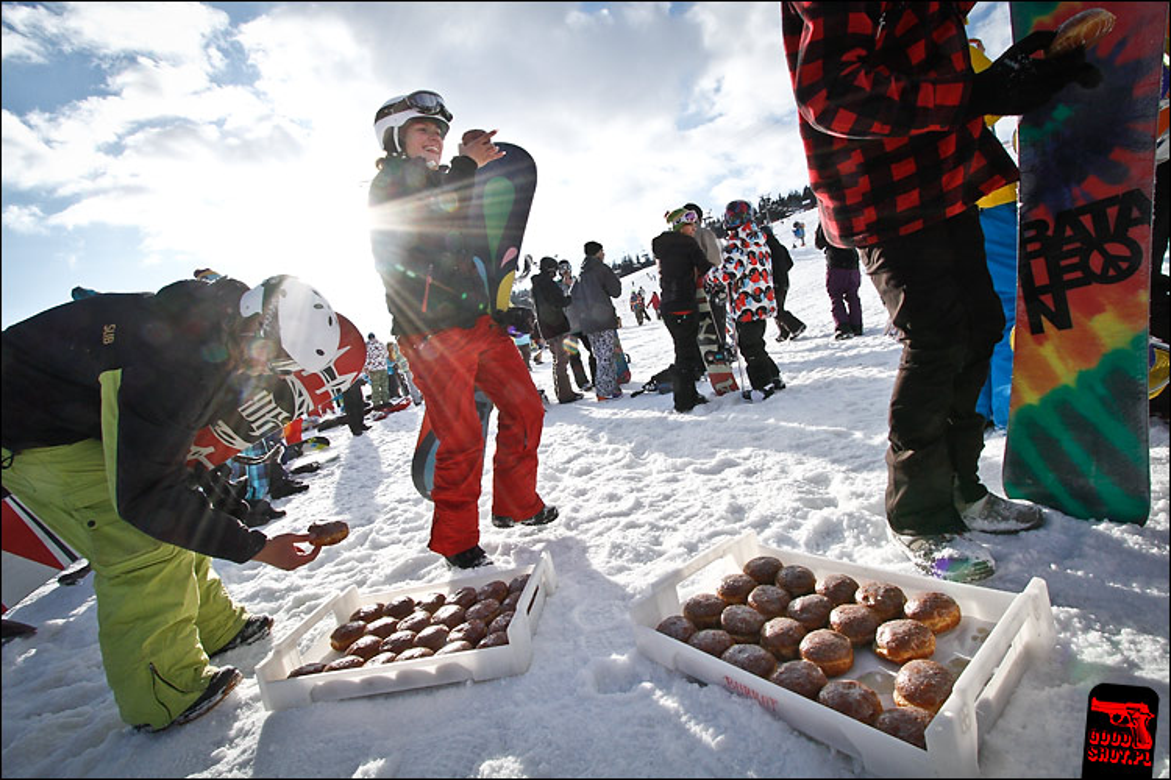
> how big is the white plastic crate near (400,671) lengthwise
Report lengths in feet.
2 feet.
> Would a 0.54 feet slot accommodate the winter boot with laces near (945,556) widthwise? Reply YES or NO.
YES.
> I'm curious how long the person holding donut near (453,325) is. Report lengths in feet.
5 feet.
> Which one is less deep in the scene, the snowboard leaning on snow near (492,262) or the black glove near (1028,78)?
The black glove.
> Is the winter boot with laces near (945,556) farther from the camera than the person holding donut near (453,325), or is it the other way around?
The person holding donut.
